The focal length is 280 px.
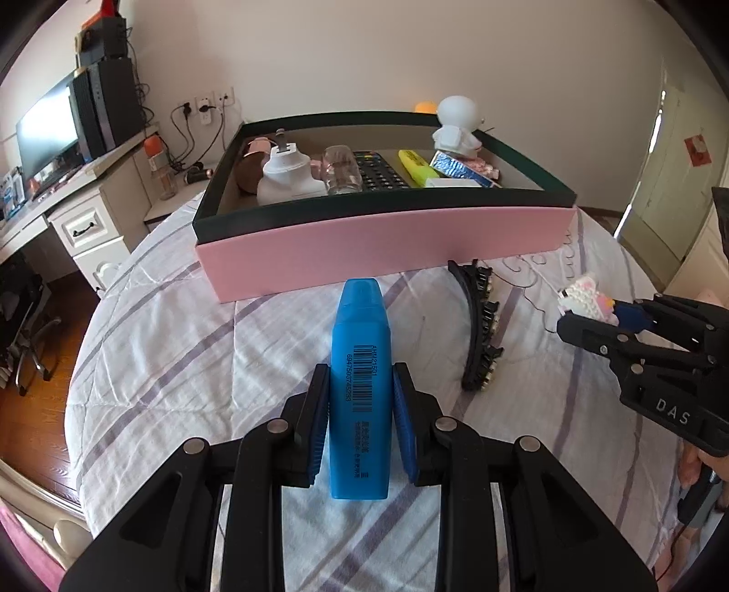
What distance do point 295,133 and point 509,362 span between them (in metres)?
0.33

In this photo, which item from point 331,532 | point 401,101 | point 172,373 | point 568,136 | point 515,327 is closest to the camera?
point 331,532

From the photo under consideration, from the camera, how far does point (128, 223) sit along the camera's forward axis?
0.68 meters

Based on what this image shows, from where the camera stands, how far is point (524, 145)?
129.3cm

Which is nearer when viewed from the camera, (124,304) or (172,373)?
(172,373)

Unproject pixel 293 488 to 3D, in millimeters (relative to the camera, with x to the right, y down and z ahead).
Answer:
(-27, 78, 94)

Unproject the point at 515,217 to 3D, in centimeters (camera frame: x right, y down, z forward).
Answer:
(11.1, -5.7, 16.9)

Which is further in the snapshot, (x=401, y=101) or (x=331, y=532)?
(x=401, y=101)

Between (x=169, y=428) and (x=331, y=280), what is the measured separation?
0.414 feet

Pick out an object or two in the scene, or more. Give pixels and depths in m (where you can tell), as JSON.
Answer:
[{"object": "white eraser-like block", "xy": [451, 183]}, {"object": "shallow box", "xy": [387, 242], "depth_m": 0.160}, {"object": "black remote", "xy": [378, 171], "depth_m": 0.240}, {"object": "clear glass", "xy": [342, 171]}, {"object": "bed", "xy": [182, 364], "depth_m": 0.129}, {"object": "monitor", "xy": [46, 137]}]

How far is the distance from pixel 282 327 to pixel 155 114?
1.33 meters

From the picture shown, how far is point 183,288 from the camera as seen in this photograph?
167 millimetres

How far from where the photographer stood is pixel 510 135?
1235 millimetres

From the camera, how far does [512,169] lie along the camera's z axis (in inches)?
9.28

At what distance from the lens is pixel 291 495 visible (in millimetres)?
92

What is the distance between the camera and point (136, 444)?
0.10 metres

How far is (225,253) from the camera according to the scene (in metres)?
0.14

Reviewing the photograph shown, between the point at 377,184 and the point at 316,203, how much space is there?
10.2cm
